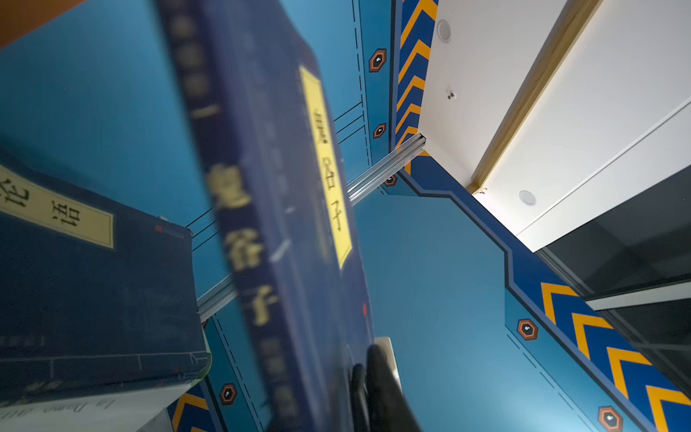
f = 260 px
(1) Which one is more distant from the lens: the spot at (x=397, y=405) or the blue book @ (x=81, y=285)?
Solution: blue book @ (x=81, y=285)
(2) Could you work out the distance between the spot at (x=37, y=248) and the spot at (x=397, y=405), in cm?
Solution: 20.5
(3) Is the spot at (x=161, y=125) at less than 80 cm from the camera?
Solution: yes
